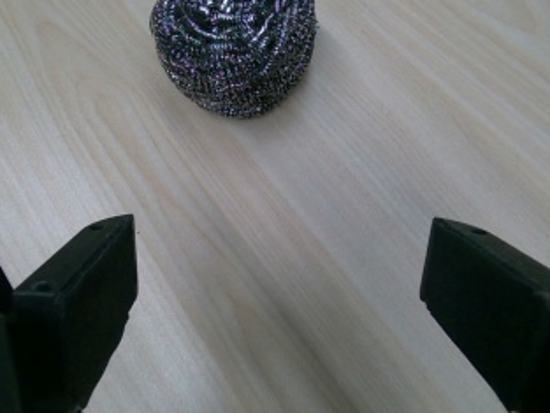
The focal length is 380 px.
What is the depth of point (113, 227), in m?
0.086
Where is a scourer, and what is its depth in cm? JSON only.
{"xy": [234, 50], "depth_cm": 12.8}
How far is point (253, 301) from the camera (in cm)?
14.3
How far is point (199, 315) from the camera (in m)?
0.143
